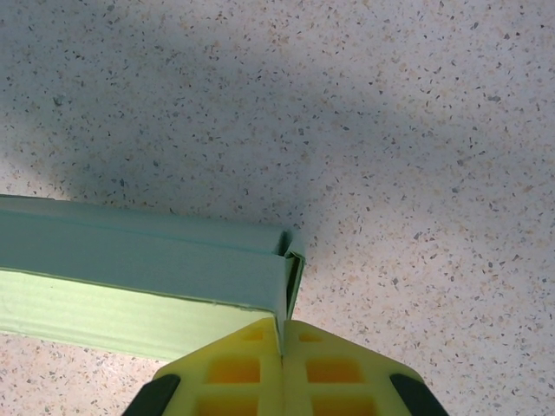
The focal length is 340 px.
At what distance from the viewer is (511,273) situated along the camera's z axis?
20.8 centimetres

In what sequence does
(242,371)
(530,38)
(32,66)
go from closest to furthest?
(242,371) < (530,38) < (32,66)

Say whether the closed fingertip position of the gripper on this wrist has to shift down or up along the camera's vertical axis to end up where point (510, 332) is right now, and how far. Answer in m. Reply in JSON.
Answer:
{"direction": "down", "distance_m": 0.040}

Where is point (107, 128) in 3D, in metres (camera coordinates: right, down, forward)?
(-0.116, -0.056, 0.227)

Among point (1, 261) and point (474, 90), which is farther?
point (474, 90)

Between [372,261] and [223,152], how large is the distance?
0.12m

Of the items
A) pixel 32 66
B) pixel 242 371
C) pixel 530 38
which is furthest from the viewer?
pixel 32 66

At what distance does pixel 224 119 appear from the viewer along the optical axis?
22.1cm

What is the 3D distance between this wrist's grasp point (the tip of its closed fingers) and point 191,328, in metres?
0.03

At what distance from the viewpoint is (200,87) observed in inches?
8.74

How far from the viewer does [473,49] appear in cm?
20.8

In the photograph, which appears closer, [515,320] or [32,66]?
[515,320]

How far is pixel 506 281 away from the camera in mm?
208

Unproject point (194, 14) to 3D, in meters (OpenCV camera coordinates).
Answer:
(-0.055, -0.130, 0.222)

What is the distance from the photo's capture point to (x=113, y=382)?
8.95 inches

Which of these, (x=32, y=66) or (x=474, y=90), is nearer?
(x=474, y=90)

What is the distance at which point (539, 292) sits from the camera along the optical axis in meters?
0.21

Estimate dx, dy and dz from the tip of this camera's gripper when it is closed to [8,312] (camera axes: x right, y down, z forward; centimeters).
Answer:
(-8.8, -0.2, 1.5)

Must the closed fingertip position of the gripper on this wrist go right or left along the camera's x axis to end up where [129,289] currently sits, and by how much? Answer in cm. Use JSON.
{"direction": "left", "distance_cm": 3.6}

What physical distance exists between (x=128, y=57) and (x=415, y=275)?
0.24 m

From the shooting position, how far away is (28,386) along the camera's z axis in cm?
23.2

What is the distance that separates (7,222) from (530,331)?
27.1 cm

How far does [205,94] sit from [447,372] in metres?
0.23

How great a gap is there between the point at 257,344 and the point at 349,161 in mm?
159

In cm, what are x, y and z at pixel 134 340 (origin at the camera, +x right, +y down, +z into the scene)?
(-4.6, 4.1, 10.8)

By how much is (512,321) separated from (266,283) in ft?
0.66

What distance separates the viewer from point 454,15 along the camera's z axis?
0.685 ft
